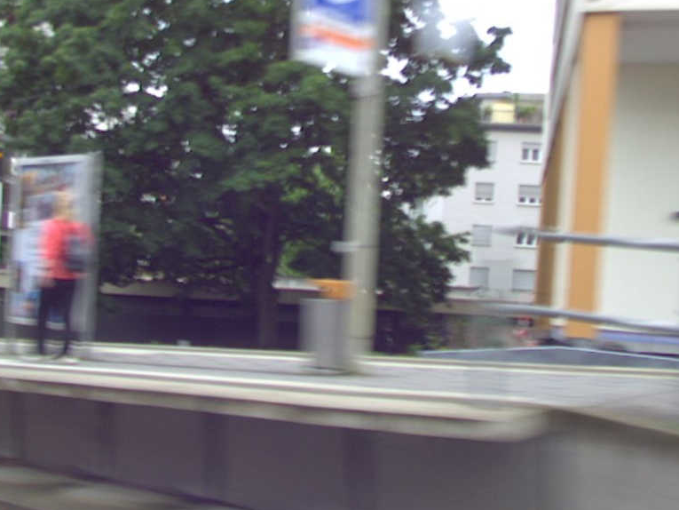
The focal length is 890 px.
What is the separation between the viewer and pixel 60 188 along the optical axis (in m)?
21.9

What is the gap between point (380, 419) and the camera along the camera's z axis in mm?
7420

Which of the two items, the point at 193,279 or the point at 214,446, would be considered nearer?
the point at 214,446

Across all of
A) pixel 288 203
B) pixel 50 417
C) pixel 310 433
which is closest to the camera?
pixel 310 433

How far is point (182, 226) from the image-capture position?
74.7ft

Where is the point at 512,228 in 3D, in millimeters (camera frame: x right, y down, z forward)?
(10842, -1546, 58080)

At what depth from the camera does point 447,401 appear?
29.6 ft

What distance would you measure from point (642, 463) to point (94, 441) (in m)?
3.47

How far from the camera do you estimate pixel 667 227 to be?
17537mm

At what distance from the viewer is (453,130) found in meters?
24.8

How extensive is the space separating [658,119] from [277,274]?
525 inches

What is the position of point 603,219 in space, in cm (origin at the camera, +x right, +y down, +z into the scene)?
(419, -55, 1484)

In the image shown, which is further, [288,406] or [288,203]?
[288,203]

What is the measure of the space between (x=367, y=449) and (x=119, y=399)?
202 inches

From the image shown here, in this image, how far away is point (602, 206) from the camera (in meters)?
14.9

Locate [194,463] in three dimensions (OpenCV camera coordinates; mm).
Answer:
(-864, 1202, 5161)

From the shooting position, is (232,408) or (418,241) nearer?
(232,408)

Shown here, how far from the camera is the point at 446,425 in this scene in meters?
7.16

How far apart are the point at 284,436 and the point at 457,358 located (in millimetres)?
29217

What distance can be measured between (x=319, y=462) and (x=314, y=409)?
11.8 feet

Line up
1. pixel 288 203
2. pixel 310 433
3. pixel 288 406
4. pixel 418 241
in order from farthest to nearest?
pixel 418 241 > pixel 288 203 > pixel 288 406 > pixel 310 433

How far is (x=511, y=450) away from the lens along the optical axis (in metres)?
5.42

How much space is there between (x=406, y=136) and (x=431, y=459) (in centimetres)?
1678
